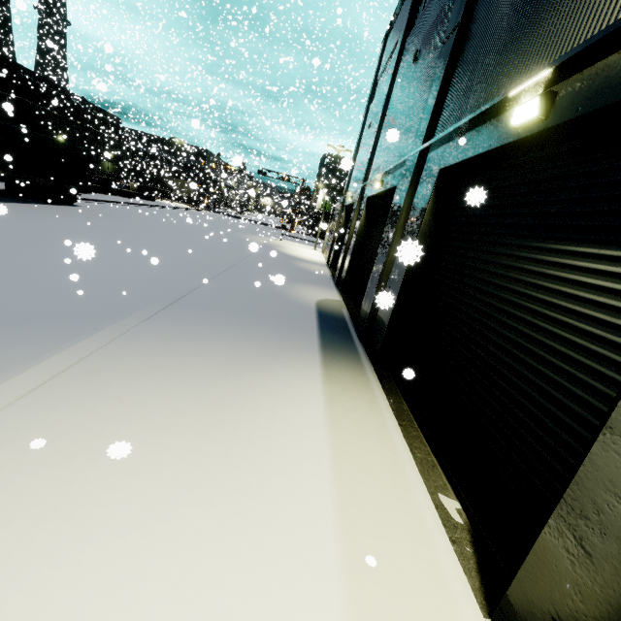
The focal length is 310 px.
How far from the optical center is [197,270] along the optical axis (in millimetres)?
12867

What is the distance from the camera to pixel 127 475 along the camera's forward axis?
10.00 feet

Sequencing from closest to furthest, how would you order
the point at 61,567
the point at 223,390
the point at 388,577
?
the point at 61,567 < the point at 388,577 < the point at 223,390

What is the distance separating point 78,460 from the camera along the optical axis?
307cm

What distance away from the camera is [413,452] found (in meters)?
4.70

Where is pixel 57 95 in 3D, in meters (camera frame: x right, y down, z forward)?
(-30.86, -26.24, 37.91)

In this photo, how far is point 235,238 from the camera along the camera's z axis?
27375mm

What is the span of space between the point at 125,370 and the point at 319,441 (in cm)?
307

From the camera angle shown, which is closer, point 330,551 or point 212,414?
point 330,551

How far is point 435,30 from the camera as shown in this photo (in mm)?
9055

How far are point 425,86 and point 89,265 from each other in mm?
11469

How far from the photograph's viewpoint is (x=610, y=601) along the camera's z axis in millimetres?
1928

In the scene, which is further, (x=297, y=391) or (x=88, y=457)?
(x=297, y=391)

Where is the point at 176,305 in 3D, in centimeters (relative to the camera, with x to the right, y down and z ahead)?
(-335, -13, 775)

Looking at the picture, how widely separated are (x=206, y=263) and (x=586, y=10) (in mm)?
13737

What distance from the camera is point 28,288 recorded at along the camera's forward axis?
23.6 ft

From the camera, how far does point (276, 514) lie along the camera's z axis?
3.04 meters

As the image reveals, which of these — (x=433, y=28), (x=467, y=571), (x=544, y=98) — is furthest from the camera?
(x=433, y=28)

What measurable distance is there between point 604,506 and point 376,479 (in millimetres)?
2206

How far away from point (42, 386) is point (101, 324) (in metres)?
2.75

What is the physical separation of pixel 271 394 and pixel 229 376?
2.57 feet

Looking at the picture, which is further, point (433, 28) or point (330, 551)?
point (433, 28)

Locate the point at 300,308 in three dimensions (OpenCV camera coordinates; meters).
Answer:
(-0.34, -0.08, 10.23)
